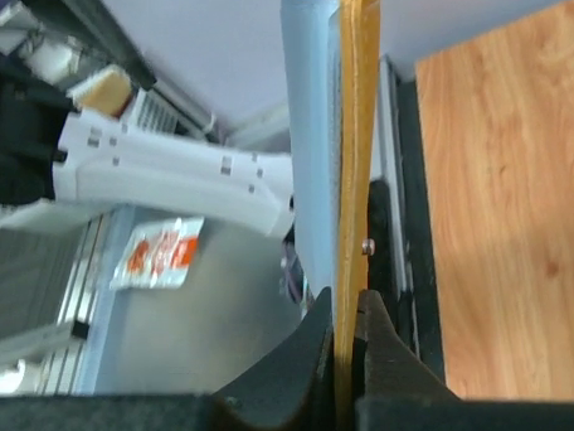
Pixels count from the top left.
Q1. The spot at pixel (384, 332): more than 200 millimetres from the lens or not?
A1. no

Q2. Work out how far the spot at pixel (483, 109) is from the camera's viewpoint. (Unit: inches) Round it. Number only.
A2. 24

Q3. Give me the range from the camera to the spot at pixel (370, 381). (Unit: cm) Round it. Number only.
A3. 8

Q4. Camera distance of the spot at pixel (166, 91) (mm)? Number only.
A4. 814

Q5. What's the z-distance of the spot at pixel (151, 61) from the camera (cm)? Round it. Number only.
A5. 79

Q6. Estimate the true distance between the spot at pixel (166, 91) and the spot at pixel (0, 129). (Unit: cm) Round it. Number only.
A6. 39

